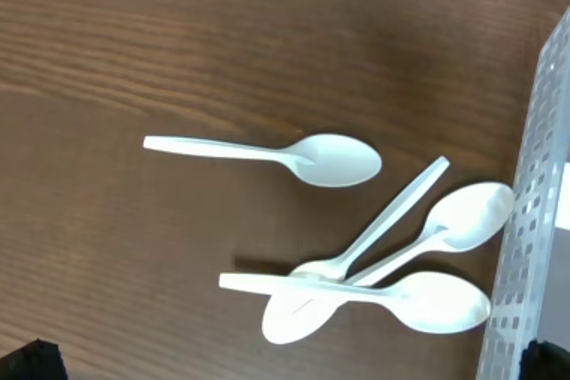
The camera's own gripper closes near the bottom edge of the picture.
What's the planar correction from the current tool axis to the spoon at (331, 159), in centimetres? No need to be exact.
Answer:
3 cm right; 5 cm down
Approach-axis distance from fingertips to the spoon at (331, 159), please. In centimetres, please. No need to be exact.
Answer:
24 cm
